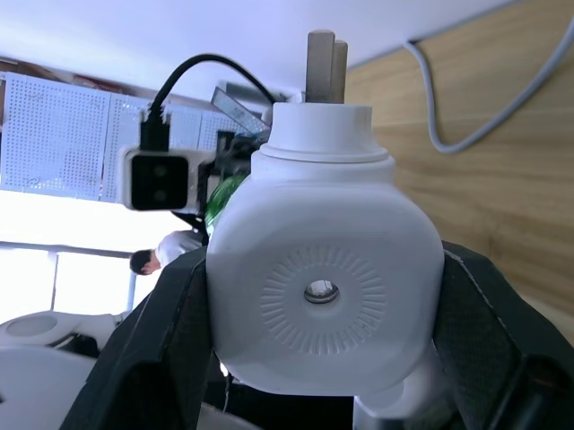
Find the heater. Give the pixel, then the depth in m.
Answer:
(323, 279), 0.083 m

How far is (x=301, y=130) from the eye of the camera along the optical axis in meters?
0.08

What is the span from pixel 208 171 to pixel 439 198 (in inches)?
10.09

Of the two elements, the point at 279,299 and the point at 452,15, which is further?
the point at 452,15

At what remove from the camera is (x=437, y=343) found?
0.09m

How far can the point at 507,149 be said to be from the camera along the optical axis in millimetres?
307

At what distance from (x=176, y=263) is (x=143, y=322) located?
0.02 meters

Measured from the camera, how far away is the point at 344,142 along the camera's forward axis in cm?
7.9

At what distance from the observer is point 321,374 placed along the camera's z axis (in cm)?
9.0

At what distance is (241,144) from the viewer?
24.3cm

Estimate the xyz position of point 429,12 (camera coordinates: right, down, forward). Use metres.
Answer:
(0.157, -0.225, 0.379)

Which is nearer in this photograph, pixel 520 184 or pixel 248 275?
pixel 248 275

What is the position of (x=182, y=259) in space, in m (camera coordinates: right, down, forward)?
(-0.026, 0.011, 0.087)

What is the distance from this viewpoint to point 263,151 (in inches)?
3.46

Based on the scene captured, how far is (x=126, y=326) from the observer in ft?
0.21

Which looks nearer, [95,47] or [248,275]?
[248,275]

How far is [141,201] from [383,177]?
0.21 m

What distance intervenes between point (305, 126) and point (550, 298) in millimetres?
279
